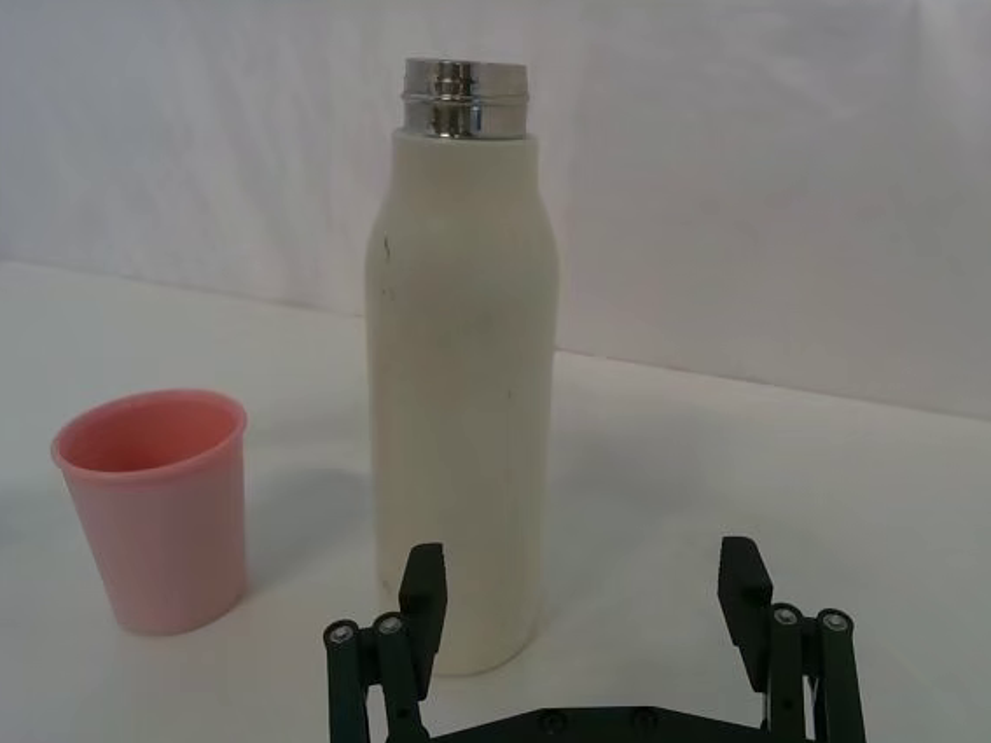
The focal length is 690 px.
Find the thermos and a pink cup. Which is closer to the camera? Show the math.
Thermos: pixel (464, 381), depth ≈ 22.3 cm
Pink cup: pixel (152, 506), depth ≈ 25.0 cm
Comparison: 22.3 < 25.0
Closer to the camera: thermos
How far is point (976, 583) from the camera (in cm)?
33.6
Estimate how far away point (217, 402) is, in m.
0.296
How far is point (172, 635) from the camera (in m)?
0.280
